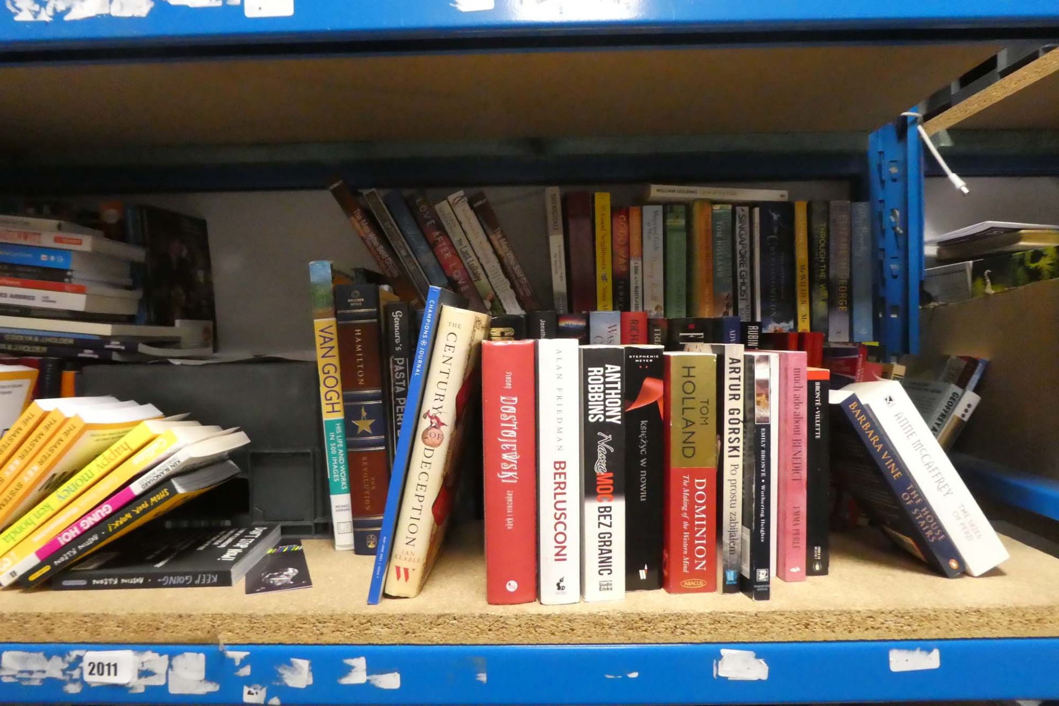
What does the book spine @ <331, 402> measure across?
Roughly 20 mm.
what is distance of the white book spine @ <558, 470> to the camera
About 515 mm.
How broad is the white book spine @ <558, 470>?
Around 33 mm, I'd say.
